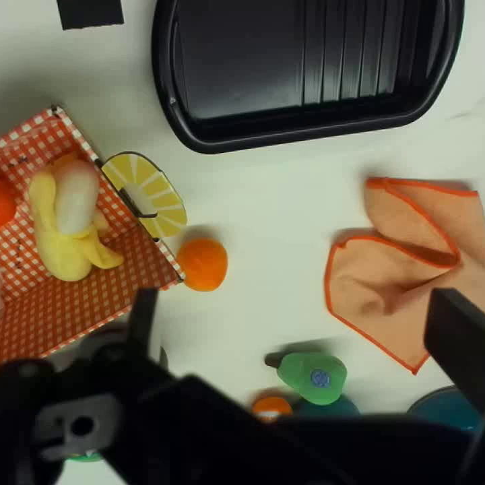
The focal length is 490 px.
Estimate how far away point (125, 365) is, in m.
0.112
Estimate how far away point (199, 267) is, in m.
0.496
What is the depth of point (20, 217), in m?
0.474
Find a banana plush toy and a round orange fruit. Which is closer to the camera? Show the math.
Banana plush toy: at (64, 186), depth ≈ 40.4 cm
Round orange fruit: at (201, 256), depth ≈ 49.7 cm
Comparison: 40.4 < 49.7
Closer to the camera: banana plush toy
